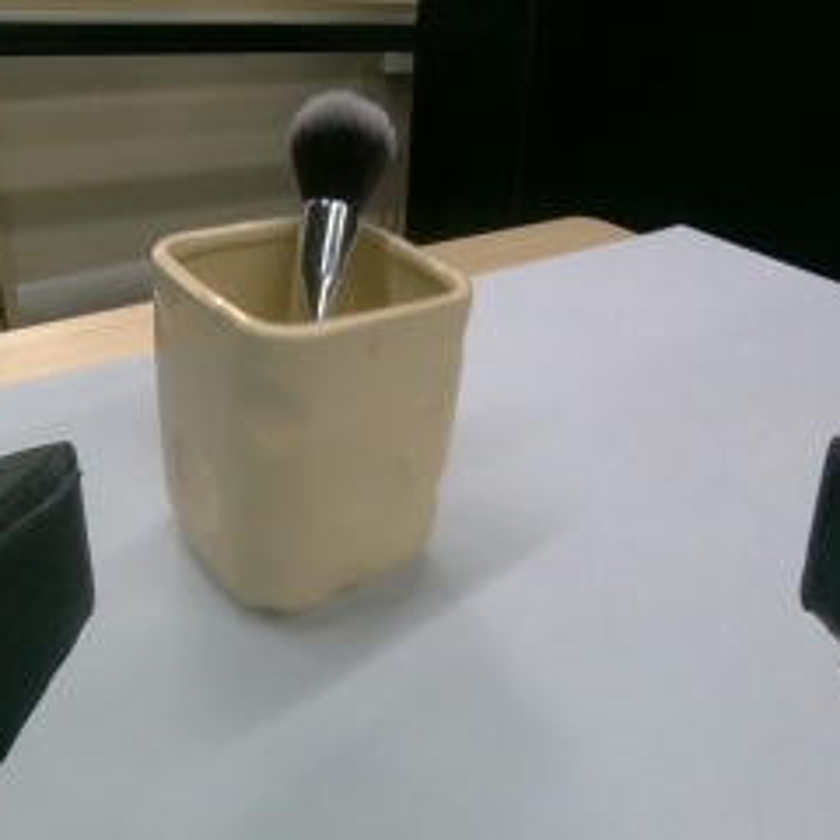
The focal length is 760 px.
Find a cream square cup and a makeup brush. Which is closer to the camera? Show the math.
Cream square cup: at (309, 414), depth ≈ 20.7 cm
Makeup brush: at (334, 190), depth ≈ 24.9 cm
Compare the depths: 20.7 < 24.9
Closer: cream square cup
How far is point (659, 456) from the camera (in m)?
0.359
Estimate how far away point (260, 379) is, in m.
0.200
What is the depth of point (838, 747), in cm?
23.2
